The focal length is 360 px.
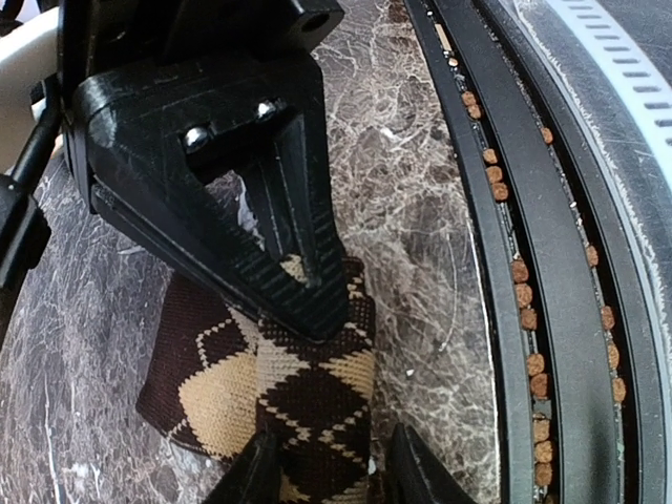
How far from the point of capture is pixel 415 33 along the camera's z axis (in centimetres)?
17.8

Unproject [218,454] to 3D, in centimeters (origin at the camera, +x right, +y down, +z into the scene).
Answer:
(-3.3, 6.0, 9.3)

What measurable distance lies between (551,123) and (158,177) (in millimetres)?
153

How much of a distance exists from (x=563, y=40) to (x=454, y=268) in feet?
0.471

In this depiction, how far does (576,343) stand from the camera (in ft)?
0.313

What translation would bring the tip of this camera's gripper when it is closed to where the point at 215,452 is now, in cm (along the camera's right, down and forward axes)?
(-3.6, 0.8, 0.3)

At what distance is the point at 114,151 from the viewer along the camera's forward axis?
0.061 metres

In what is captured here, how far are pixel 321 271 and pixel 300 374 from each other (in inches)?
1.11

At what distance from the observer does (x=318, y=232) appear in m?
0.098

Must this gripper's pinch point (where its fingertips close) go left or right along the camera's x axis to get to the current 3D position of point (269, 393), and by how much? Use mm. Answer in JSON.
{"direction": "left", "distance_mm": 18}

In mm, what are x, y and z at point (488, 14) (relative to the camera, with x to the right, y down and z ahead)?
(96, -143, 168)

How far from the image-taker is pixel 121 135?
2.41 inches

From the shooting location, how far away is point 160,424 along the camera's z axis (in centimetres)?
11.3

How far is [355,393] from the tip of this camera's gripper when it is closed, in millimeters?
15

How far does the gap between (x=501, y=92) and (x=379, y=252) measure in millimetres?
96

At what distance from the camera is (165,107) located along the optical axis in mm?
67

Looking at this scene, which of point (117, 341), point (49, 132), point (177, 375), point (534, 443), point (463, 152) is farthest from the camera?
point (117, 341)

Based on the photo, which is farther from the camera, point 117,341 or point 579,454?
point 117,341

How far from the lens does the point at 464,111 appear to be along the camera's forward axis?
14.5 centimetres

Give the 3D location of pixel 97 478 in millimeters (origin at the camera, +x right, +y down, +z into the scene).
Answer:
(-115, 112, 130)

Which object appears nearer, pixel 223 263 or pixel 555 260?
pixel 223 263

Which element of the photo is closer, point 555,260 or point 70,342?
point 555,260

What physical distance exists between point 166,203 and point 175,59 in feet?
0.109

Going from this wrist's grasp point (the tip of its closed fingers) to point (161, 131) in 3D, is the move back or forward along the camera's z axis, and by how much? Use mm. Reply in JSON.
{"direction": "back", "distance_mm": 24}

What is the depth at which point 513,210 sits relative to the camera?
0.408ft

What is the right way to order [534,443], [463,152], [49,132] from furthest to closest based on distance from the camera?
[463,152] > [534,443] > [49,132]

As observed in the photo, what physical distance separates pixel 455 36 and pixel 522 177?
0.329 feet
